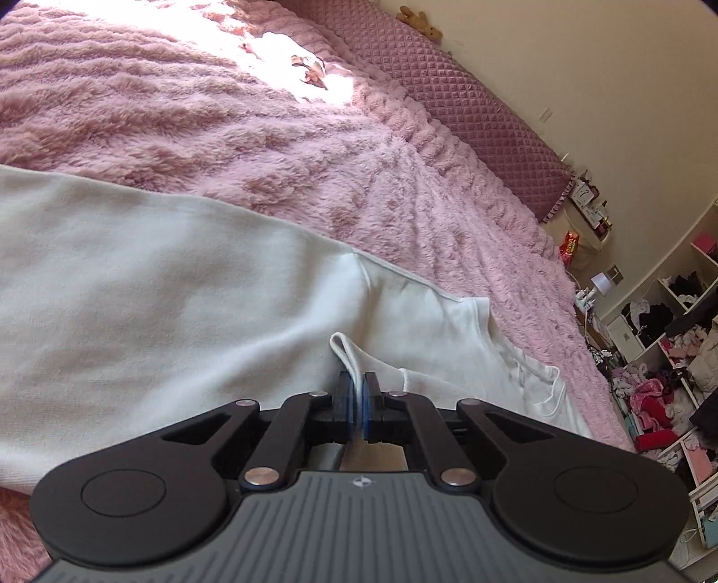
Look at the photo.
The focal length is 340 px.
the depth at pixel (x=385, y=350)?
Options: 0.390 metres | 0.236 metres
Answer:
0.236 metres
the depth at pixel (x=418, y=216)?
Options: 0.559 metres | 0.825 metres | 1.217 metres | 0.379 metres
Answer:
0.559 metres
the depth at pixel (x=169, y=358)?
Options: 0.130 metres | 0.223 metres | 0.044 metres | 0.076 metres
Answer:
0.130 metres
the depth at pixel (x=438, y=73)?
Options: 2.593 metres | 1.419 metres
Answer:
1.419 metres
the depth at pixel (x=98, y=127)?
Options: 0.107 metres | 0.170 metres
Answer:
0.170 metres
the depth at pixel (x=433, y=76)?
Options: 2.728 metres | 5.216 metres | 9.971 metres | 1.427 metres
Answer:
1.427 metres
